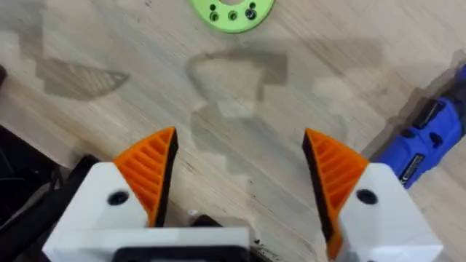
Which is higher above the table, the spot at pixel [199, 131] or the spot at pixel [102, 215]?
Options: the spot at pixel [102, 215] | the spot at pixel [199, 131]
the spot at pixel [102, 215]
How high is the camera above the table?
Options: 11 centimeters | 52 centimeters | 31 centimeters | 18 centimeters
31 centimeters
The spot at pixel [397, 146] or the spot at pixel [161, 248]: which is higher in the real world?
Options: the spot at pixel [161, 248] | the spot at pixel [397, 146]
the spot at pixel [161, 248]
